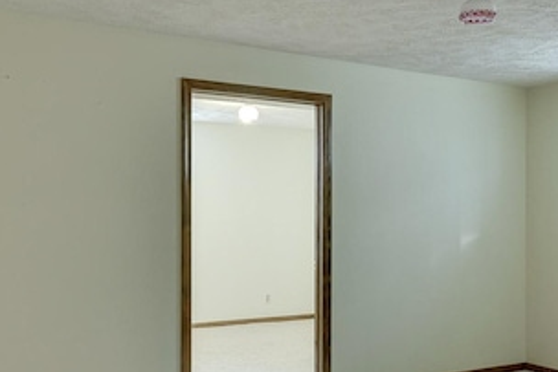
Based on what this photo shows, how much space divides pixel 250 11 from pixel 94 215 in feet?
4.81

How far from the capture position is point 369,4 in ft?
11.9

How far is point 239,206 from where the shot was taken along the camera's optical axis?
8.70 meters

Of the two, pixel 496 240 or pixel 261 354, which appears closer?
pixel 496 240

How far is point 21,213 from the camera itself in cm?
404

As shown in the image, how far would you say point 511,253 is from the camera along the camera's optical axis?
569 centimetres

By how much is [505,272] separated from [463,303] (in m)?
0.52

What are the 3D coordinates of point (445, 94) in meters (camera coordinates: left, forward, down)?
(-1.30, 5.42, -0.72)

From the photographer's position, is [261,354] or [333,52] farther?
[261,354]

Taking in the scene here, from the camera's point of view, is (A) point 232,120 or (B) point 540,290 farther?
(A) point 232,120

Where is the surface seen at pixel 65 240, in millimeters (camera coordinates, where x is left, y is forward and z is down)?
(1186, 4142, 319)

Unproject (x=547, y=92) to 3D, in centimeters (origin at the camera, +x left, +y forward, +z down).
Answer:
(-220, 558, -77)

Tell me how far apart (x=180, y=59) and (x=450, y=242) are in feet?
8.08

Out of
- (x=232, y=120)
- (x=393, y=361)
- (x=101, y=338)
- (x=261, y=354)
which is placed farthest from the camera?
(x=232, y=120)

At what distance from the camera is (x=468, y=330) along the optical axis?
5.45 meters

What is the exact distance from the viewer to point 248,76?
4.69 m

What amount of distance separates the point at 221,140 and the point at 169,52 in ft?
13.7

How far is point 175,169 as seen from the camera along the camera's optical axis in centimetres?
446

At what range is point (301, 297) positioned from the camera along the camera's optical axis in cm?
891

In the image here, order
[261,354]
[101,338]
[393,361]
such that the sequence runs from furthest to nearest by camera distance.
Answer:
[261,354] → [393,361] → [101,338]

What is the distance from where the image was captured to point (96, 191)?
4.23 metres

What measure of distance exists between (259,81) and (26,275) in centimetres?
185

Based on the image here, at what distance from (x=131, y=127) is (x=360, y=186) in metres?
1.64
